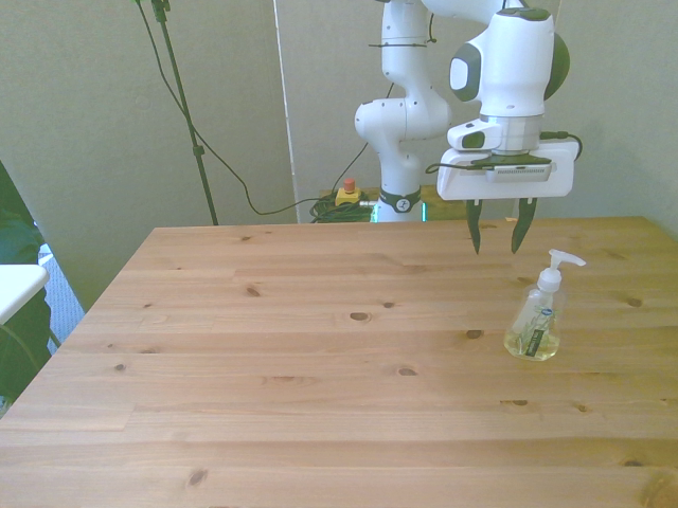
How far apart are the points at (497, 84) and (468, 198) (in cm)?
16.7
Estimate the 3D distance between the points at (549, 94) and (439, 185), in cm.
22.8
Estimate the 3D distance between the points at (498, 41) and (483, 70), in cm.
4.4
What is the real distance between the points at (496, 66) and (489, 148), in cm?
10.6
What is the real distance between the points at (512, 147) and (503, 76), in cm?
9.3
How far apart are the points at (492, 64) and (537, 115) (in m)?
0.092
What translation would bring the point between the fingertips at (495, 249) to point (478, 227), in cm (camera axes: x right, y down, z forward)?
-3.7, -3.5, -2.6
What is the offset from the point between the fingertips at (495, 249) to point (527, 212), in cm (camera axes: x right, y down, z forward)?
3.3, -5.7, -4.3
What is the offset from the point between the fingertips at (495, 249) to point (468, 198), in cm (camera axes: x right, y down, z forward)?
-5.8, -7.8, -4.5
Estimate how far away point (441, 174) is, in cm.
62.5
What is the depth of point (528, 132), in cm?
56.9
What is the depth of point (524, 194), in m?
0.631
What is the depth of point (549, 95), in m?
0.654
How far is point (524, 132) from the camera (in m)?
0.568
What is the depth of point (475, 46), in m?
0.598
